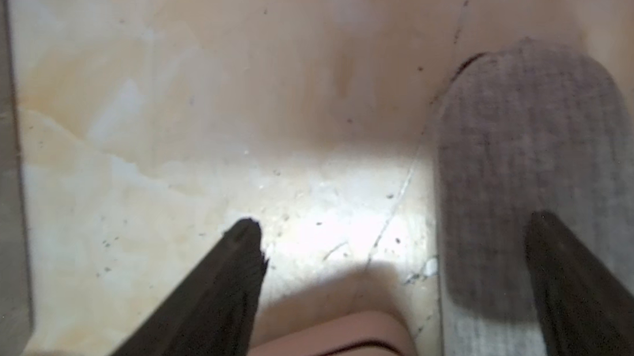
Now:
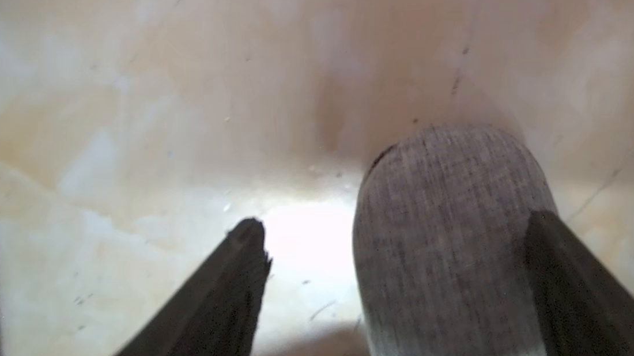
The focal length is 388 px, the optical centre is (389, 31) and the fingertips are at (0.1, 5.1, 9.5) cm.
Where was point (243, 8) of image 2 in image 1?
out of view
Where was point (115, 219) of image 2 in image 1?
[140, 164]
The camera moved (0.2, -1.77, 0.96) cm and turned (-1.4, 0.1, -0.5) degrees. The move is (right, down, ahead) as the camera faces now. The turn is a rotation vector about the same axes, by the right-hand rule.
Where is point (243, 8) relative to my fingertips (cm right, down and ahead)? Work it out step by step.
Same point in image 1: out of view, so can't triangulate
Depth: about 12.0 cm
Right of the camera = (x - centre x) * depth / focal length = (243 - 389) * 12.0 / 388 = -4.5 cm
Down from the camera = (y - centre y) * depth / focal length = (8 - 31) * 12.0 / 388 = -0.7 cm
Offset = (right, down, depth) - fingertips = (-4.5, -0.7, 12.0) - (0.1, 5.1, 9.5) = (-4.6, -5.8, 2.5) cm
Between the fingers? no
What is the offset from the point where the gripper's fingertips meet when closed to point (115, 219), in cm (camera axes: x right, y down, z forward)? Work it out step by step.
Same point in image 1: (140, 164)
Lens distortion: small
With the camera's turn undone = (140, 164) rotated by (1.4, -0.1, 0.5) degrees = (140, 151)
Parallax in y = 151 - 219 = -68 px
Pixels from centre = 151 - 31 = 120 px
Depth = (focal length * move down - pixels from centre * move ahead) / parallax = (388 * (-1.77) - 120 * 0.96) / (-68) = (-686.76 - 115.2) / (-68) = -801.96 / (-68) = 11.8 cm
Right of the camera: about -8.4 cm
Down from the camera: about 5.4 cm
Offset = (right, down, depth) - fingertips = (-8.4, 5.4, 11.8) - (0.1, 5.1, 9.5) = (-8.5, 0.3, 2.3) cm
Between the fingers? no
